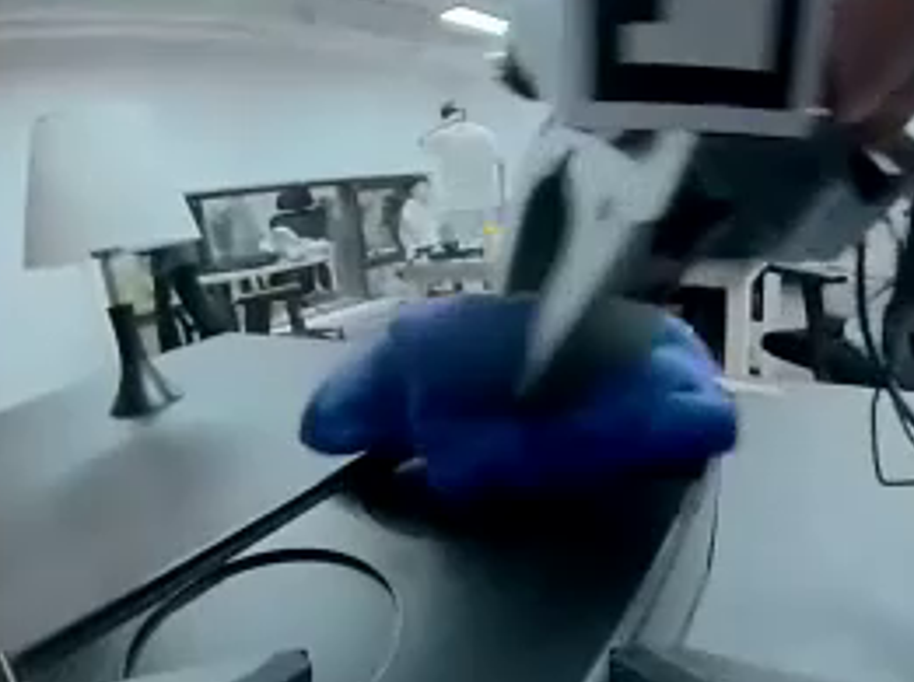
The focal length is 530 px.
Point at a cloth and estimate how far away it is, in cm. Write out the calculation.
Pixel: (421, 396)
Edge pixels: (507, 299), (525, 491)
Size in pixels = sqrt((525 - 507)^2 + (491 - 299)^2) = 193 px
True size ≈ 7.2 cm
Depth = focal length * true size / size in pixels = 530 * 7.2 / 193 = 19.8 cm
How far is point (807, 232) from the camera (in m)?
0.14
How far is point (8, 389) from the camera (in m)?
2.73
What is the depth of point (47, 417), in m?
0.64
